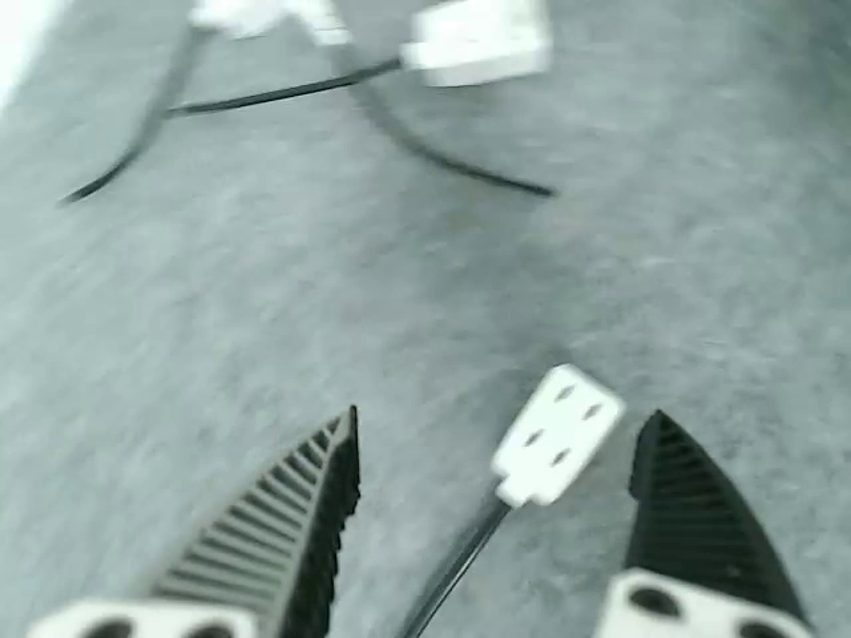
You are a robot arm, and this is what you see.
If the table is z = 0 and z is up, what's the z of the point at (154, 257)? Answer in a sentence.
The point at (154, 257) is 0.0 cm above the table.
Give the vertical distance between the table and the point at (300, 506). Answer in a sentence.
Relative to the table, the height of the point at (300, 506) is 17.3 cm.
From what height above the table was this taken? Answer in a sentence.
The camera is 26.2 cm above the table.
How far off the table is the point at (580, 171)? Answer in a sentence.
Measured up from the table, the point at (580, 171) is at 0.0 cm.
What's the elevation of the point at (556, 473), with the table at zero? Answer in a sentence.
The point at (556, 473) is 1.9 cm above the table.
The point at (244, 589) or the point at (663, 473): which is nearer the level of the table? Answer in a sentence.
Of the point at (244, 589) and the point at (663, 473), the point at (663, 473) is lower.
